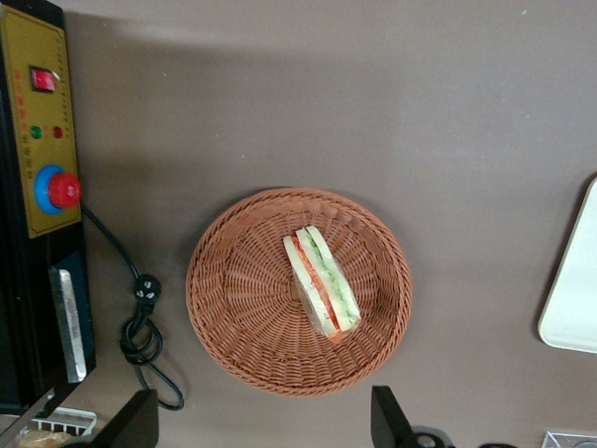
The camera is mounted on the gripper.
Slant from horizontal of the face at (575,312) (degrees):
1
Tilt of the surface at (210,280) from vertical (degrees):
31
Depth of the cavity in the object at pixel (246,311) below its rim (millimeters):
41
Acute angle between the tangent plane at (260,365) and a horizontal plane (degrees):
62
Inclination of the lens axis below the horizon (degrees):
77
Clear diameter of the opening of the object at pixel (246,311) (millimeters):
272
